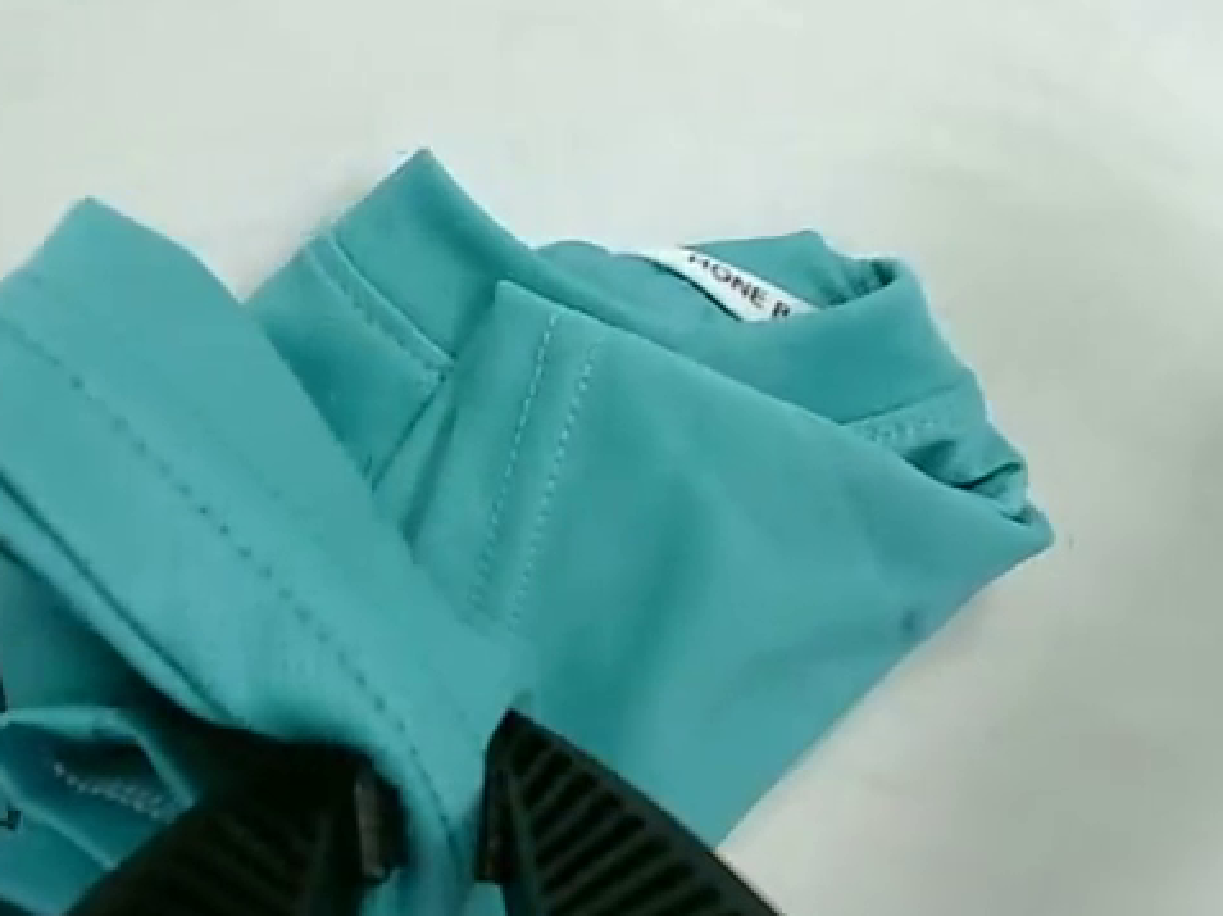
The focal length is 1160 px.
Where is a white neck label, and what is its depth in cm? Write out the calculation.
Pixel: (742, 293)
Edges: (641, 249), (789, 315)
Apparent size = √((789 - 641)² + (315 - 249)²) = 162 px
Real size ≈ 2.6 cm
Depth = focal length · real size / apparent size = 1160 · 2.6 / 162 = 18.6 cm
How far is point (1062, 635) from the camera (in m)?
0.208
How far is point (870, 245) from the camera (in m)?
0.201
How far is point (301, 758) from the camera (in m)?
0.116
